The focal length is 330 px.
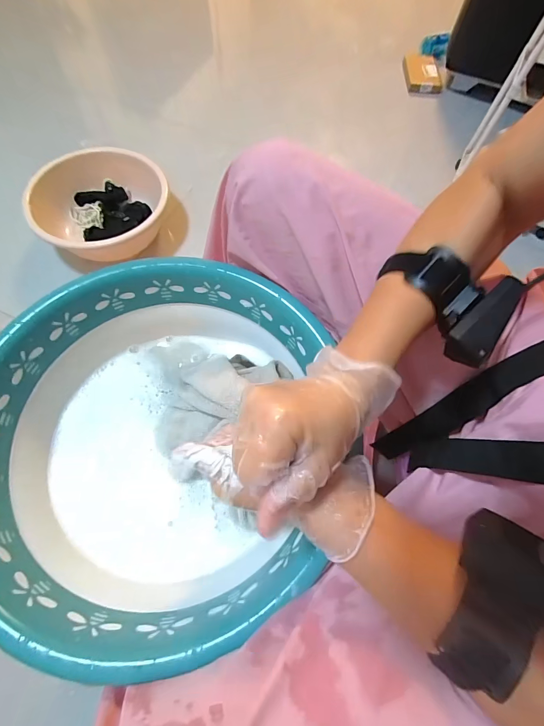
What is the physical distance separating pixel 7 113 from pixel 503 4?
5.488ft

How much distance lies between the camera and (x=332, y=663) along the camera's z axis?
0.21 metres

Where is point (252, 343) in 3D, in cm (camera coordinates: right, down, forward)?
(-2.6, -2.6, 44.5)

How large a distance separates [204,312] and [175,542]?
10.47 inches

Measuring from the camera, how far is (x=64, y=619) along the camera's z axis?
0.27 metres

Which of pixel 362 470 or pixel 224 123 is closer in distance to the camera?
pixel 362 470

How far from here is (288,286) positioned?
387 millimetres

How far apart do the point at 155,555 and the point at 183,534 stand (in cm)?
3.3

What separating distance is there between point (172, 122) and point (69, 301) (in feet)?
3.56

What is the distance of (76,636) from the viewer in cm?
25.3

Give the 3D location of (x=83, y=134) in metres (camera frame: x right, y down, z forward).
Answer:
(-0.758, -0.918, 1.343)

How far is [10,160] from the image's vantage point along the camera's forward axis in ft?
4.21

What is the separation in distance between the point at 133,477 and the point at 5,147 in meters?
1.52

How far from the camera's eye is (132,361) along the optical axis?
1.444ft

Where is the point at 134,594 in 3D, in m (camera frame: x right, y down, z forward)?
(-0.136, 0.229, 0.332)

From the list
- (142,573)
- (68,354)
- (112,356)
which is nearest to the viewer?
(142,573)

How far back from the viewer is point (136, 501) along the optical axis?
0.38m

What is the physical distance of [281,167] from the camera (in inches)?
12.45

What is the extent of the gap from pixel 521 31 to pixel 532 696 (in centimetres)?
172.4

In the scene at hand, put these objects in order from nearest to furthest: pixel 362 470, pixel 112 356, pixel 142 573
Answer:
pixel 362 470 → pixel 142 573 → pixel 112 356

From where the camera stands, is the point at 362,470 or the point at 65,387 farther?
the point at 65,387

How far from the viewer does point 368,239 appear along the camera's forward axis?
32.1 cm

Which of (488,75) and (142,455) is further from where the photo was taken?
(488,75)
